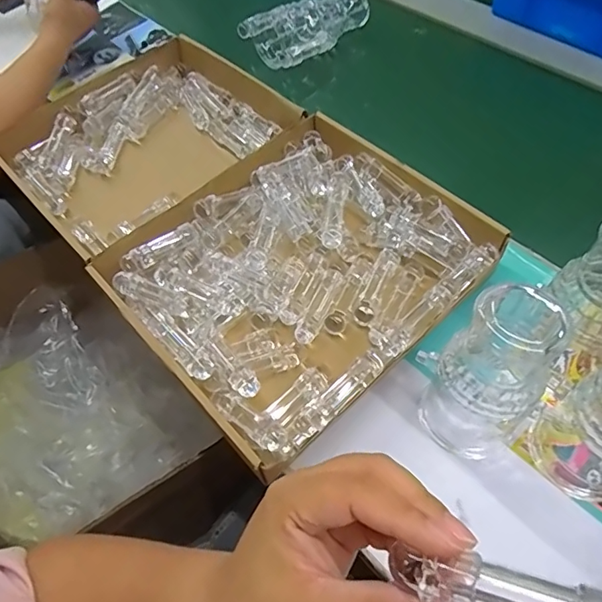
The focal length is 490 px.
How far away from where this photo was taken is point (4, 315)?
0.752 metres

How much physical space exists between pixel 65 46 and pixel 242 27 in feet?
0.828

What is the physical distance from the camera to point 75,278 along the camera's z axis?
785mm

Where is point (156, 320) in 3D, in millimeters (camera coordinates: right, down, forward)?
(-135, 18, 459)

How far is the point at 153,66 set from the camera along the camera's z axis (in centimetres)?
66.6

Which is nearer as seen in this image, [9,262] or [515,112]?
[9,262]

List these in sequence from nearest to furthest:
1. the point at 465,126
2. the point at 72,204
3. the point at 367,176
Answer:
the point at 367,176
the point at 72,204
the point at 465,126

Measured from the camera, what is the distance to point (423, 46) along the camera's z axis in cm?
81.9

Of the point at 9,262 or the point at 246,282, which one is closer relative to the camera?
the point at 246,282

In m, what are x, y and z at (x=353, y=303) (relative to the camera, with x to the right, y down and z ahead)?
(0.051, 0.003, 0.477)

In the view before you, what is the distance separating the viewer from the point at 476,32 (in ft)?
2.630

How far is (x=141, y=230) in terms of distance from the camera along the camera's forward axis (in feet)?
1.645

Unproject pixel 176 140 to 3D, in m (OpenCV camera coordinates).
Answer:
(-0.172, -0.221, 0.676)

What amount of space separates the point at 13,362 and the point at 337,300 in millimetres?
580

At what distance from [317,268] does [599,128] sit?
2.140 ft

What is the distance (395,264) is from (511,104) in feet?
1.812

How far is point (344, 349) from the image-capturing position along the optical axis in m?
0.472

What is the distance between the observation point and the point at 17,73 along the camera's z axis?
0.673m

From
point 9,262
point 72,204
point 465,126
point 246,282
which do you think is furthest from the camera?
point 465,126

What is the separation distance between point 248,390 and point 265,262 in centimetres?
13.5

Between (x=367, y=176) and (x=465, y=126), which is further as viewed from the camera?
(x=465, y=126)

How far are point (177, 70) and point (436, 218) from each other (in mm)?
451

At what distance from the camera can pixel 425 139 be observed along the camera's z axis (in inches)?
35.36
